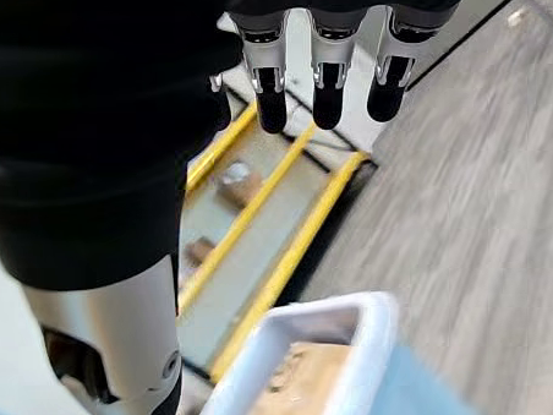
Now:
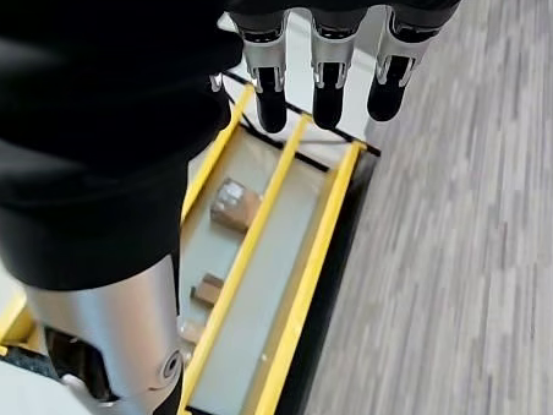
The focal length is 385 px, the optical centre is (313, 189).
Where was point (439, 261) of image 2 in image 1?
[390, 261]
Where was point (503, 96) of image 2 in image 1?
[475, 139]
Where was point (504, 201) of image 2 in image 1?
[447, 221]
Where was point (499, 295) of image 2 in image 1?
[420, 290]
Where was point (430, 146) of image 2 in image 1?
[414, 169]
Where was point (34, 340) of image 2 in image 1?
hidden
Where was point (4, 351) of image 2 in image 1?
hidden
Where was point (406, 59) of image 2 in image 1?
on the gripper
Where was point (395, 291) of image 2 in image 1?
[353, 281]
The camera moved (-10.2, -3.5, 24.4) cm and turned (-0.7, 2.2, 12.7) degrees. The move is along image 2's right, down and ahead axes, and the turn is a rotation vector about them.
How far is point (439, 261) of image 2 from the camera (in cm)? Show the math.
Same point in image 1: (390, 261)
Lens distortion: small
With the camera's turn undone = (390, 261) rotated by (0.7, -2.2, -12.7) degrees = (388, 239)
Shift in x = 388 − 439 = -51 px
Pixels from centre = 388 − 313 = 75 px
Depth = (focal length × move right − pixels from centre × move ahead) ÷ shift = (385 × (-10.2) − 75 × 24.4) ÷ (-51) = (-3927 − 1830) ÷ (-51) = -5757 ÷ (-51) = 112.9 cm
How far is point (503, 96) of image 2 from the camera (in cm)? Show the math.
Same point in image 1: (475, 139)
Lens distortion: small
With the camera's turn undone = (475, 139) rotated by (0.7, -2.2, -12.7) degrees = (443, 103)
Shift in x = 443 − 503 = -60 px
Pixels from centre = 443 − 313 = 130 px
Depth = (focal length × move right − pixels from centre × move ahead) ÷ shift = (385 × (-10.2) − 130 × 24.4) ÷ (-60) = (-3927 − 3172) ÷ (-60) = -7099 ÷ (-60) = 118.3 cm
